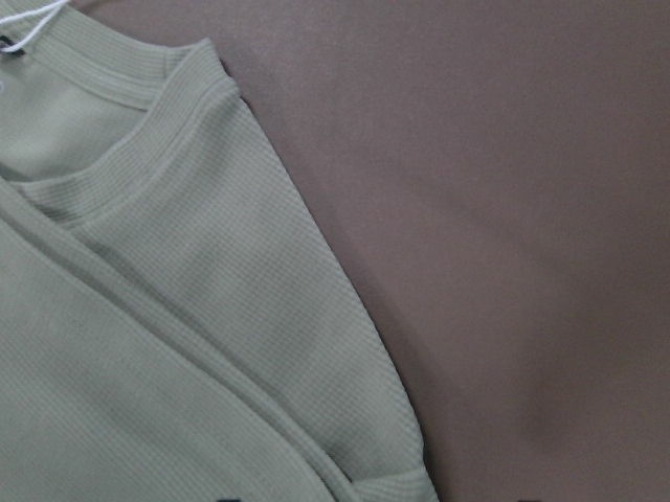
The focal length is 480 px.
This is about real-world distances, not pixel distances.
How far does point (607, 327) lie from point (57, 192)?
8.36 inches

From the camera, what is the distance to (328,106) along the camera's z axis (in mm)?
185

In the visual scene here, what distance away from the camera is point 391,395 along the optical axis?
0.17 meters

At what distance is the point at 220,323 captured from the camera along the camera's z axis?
7.15 inches

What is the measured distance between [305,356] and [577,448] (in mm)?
97

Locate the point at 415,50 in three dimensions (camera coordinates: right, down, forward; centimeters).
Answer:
(2.9, -7.4, 18.1)

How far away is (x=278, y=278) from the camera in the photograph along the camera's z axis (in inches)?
7.06

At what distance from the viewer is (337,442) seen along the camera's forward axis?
0.17m

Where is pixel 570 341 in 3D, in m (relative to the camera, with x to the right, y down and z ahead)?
(0.079, 0.031, 0.164)

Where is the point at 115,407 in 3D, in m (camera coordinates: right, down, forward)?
(-0.083, 0.060, 0.183)

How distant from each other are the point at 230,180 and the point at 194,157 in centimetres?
1.7

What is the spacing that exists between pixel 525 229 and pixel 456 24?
0.08m

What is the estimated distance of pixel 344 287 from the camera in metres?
0.17

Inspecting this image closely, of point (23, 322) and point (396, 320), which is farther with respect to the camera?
point (23, 322)

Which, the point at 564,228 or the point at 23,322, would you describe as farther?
the point at 23,322

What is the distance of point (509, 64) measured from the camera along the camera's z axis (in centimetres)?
17.4

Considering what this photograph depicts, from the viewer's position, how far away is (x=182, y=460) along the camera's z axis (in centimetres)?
17.6

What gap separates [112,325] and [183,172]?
6.5cm

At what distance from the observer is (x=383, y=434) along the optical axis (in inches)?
6.52

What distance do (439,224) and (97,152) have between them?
13.9 cm
